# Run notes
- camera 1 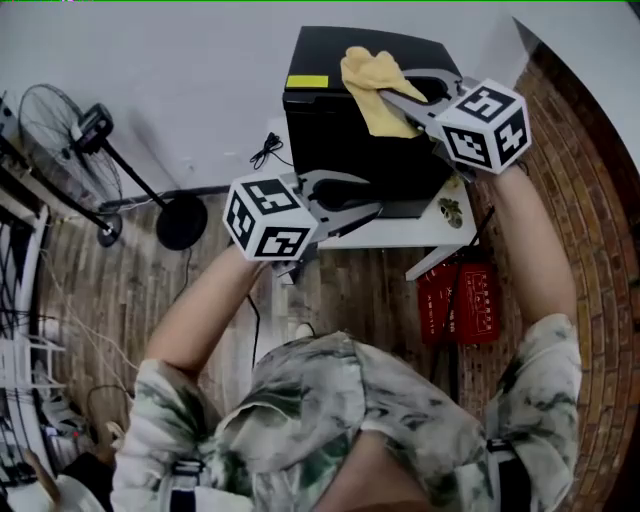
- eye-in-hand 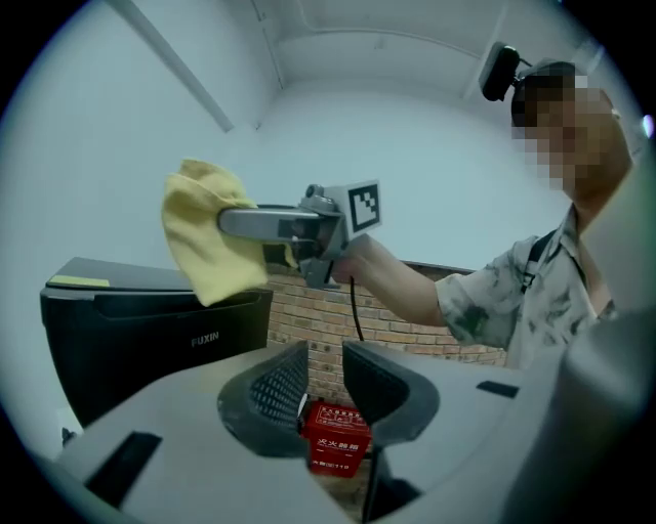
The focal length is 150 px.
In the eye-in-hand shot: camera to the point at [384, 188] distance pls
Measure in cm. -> 74.1
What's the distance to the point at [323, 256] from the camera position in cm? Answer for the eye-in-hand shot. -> 18.1
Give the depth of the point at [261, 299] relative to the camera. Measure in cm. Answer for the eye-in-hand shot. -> 34.9
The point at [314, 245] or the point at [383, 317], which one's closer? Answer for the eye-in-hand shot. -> point at [314, 245]
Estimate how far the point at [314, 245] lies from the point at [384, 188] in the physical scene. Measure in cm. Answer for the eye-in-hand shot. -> 74.1
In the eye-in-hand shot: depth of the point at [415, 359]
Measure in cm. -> 6.9
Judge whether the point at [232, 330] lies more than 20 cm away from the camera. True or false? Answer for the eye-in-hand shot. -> True
